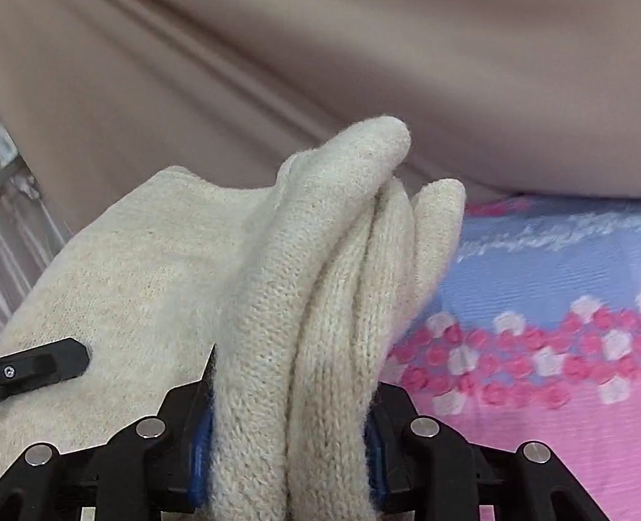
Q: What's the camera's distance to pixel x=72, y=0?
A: 0.379m.
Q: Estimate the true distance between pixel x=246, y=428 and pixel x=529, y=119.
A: 0.445m.
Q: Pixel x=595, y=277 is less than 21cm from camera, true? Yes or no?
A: No.
